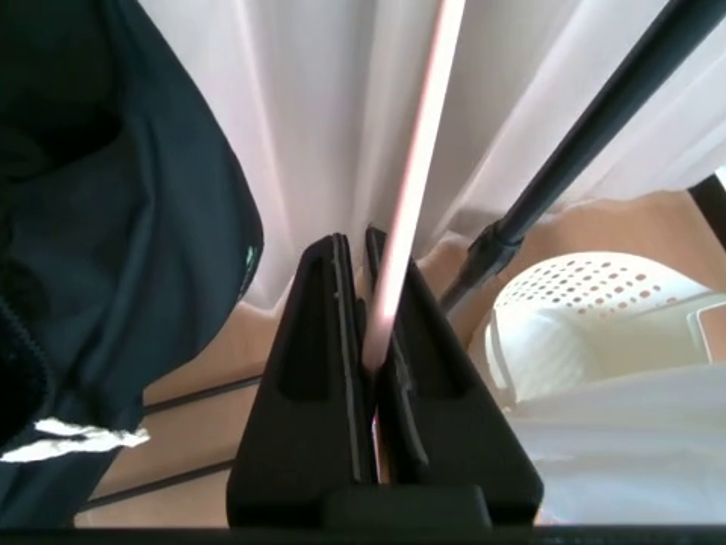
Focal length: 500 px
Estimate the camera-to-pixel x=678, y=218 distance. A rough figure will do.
1452 millimetres
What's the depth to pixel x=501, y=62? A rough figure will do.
635 millimetres
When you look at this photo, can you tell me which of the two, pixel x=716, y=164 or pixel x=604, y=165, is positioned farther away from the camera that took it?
Pixel x=716, y=164
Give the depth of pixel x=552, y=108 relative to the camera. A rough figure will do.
798 millimetres
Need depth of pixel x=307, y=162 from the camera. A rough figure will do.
747 millimetres
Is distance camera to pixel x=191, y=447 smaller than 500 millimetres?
No
